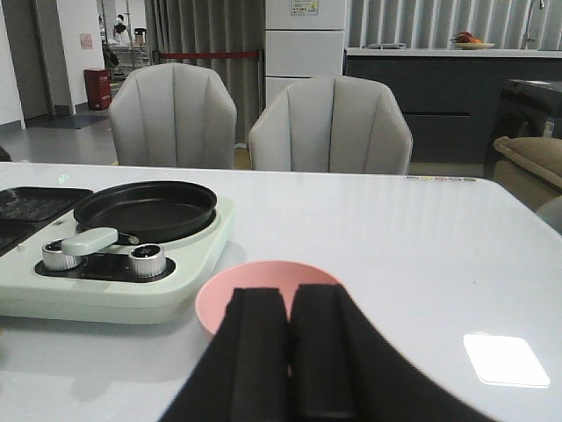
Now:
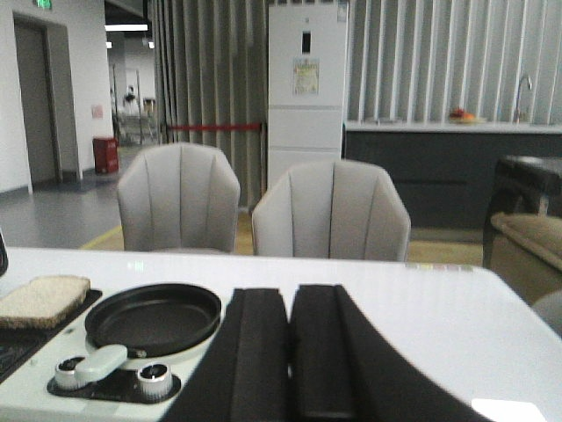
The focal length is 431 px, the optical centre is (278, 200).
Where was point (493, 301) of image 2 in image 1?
[496, 205]
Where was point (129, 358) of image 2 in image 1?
[120, 243]
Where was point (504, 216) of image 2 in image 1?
[507, 139]
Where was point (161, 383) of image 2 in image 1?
[154, 262]
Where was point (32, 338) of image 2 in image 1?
[19, 230]
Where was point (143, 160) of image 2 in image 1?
[134, 81]
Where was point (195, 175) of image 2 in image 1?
[189, 98]
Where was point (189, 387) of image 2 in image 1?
on the gripper
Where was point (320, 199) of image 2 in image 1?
[319, 118]
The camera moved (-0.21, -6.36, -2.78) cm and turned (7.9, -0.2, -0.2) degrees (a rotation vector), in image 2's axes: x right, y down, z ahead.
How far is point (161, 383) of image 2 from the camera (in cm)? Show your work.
Same point in image 1: (154, 262)
Lens distortion: small
Corrected for the turn = (154, 262) rotated by (-7.9, 0.2, 0.2) degrees = (152, 324)
Disparity in y = 324 - 383 = -59 px
Pixels from centre = 324 - 200 = 124 px
Depth = (focal length · move down - pixels from centre · move ahead) / disparity = (431 · (-6.36) - 124 · (-2.78)) / (-59) = (-2741.16 - (-344.72)) / (-59) = -2396.44 / (-59) = 40.6 cm
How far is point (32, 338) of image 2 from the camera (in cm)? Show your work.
Same point in image 1: (19, 230)
Lens distortion: small
Corrected for the turn = (19, 230) rotated by (-7.9, 0.2, 0.2) degrees = (16, 290)
Disparity in y = 290 - 338 = -48 px
Pixels from centre = 290 - 200 = 90 px
Depth = (focal length · move down - pixels from centre · move ahead) / disparity = (431 · (-6.36) - 90 · (-2.78)) / (-48) = (-2741.16 - (-250.2)) / (-48) = -2490.96 / (-48) = 51.9 cm
